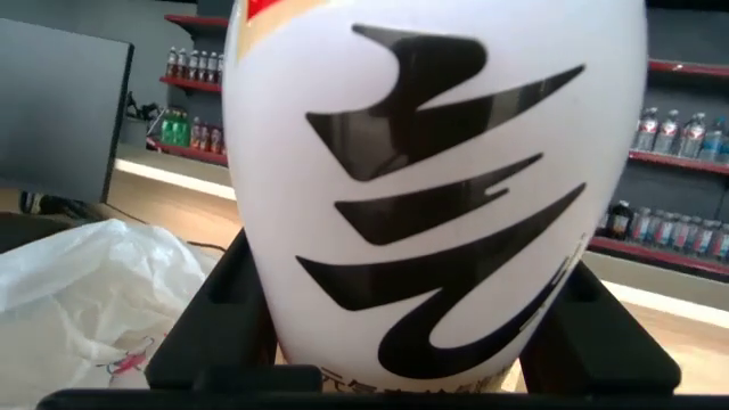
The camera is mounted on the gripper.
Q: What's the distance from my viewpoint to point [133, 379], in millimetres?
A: 393
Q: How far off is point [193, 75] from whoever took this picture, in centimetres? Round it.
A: 193
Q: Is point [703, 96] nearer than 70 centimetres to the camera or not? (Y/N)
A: N
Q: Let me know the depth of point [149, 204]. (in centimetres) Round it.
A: 78
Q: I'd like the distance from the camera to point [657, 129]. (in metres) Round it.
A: 1.53
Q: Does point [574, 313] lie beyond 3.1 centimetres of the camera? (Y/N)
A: Y
